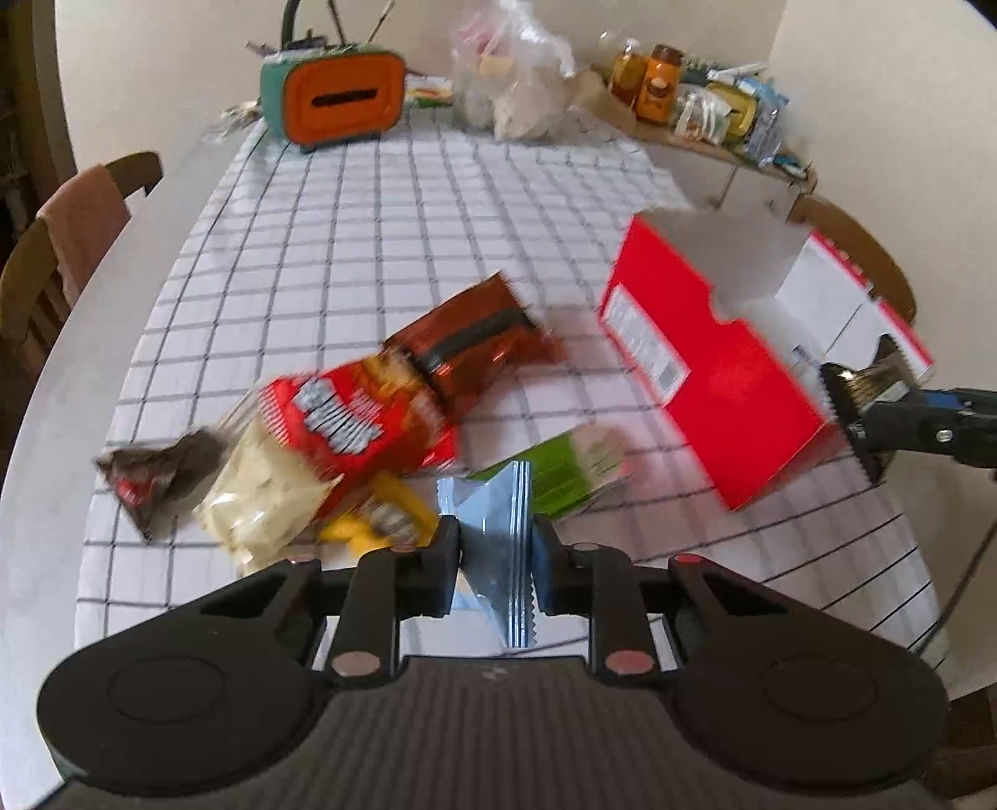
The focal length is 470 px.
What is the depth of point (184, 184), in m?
0.480
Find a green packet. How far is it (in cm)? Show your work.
Location: (576, 465)
Edge pixels: (537, 444), (568, 513)
Size in pixels = √((568 − 537)² + (513 − 444)²) = 76 px
Real size ≈ 4.6 cm
Distance from the camera = focal length × real size / size in pixels = 470 × 4.6 / 76 = 28.4 cm
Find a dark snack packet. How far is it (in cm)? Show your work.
Location: (462, 344)
Edge pixels: (423, 378), (528, 316)
Size in pixels = √((528 − 423)² + (378 − 316)²) = 122 px
Real size ≈ 8.2 cm
Distance from the camera = focal length × real size / size in pixels = 470 × 8.2 / 122 = 31.6 cm
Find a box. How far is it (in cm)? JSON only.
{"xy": [777, 285], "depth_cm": 46.7}
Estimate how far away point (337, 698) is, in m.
0.052
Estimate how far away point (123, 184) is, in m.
0.510
